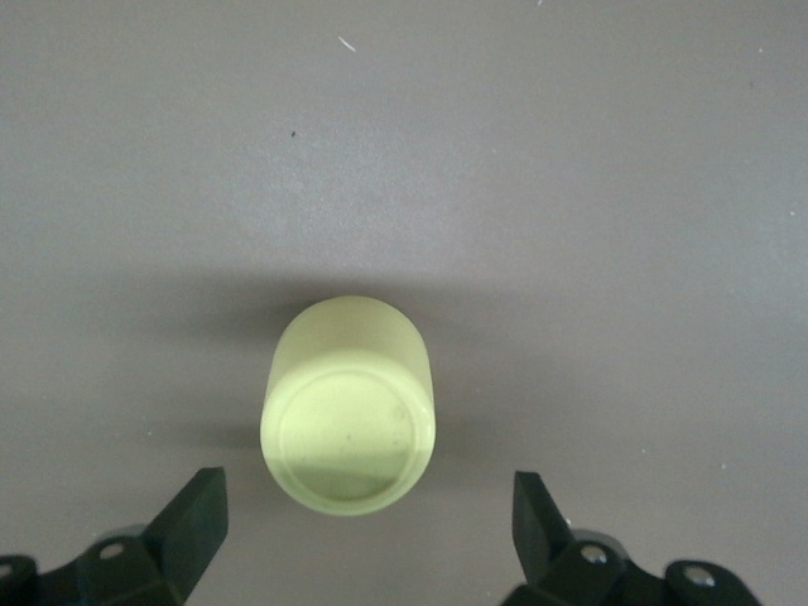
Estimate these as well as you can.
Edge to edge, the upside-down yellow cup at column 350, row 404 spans 6 centimeters.
